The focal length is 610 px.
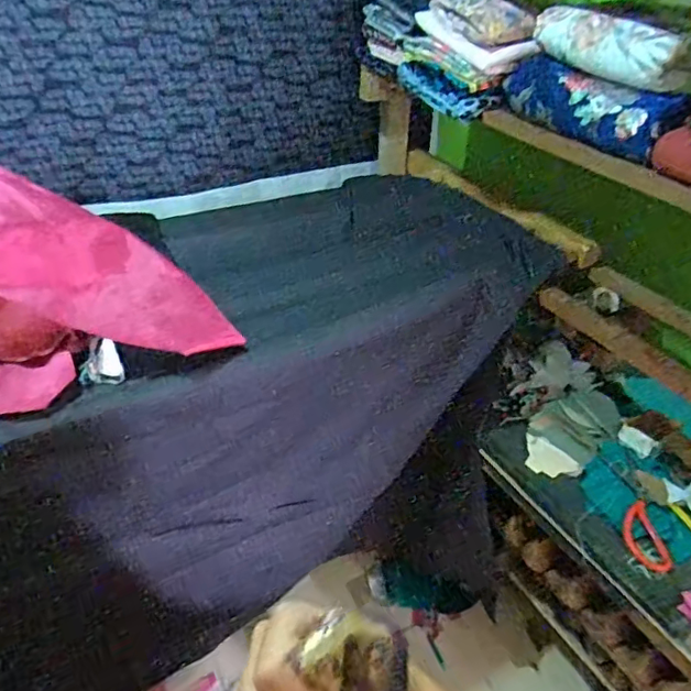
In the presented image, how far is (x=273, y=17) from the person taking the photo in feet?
3.901

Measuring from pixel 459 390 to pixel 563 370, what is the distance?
204mm

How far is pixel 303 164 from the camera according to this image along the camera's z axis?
138.7 cm

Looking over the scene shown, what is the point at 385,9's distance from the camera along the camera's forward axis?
113.5 cm

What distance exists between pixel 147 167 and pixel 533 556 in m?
1.036

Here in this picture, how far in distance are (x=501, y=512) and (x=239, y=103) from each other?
3.160 ft

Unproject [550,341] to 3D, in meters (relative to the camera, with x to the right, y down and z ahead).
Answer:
(0.407, -0.008, 1.210)

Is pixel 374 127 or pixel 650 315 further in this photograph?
pixel 374 127

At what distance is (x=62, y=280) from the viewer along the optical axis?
740mm

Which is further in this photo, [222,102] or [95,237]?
[222,102]

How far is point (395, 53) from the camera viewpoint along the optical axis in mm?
1108

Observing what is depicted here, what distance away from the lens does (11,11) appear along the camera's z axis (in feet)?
3.240

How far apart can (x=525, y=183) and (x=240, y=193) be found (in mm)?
598

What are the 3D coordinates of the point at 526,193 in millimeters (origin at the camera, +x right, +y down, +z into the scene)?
(349, -294, 1173)

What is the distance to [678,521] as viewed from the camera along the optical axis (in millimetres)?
887

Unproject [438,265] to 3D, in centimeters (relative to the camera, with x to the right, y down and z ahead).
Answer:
(17.4, -14.9, 114.3)

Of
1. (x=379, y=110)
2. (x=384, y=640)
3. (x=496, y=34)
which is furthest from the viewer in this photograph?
(x=379, y=110)

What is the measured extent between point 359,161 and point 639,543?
984 millimetres

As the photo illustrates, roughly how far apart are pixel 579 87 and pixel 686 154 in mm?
192

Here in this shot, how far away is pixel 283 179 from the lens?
136.4 centimetres

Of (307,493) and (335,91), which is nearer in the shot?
(307,493)

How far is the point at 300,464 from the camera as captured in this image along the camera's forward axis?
1099 mm

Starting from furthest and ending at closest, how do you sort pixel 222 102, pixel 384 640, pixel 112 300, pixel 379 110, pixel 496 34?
pixel 379 110, pixel 222 102, pixel 496 34, pixel 112 300, pixel 384 640
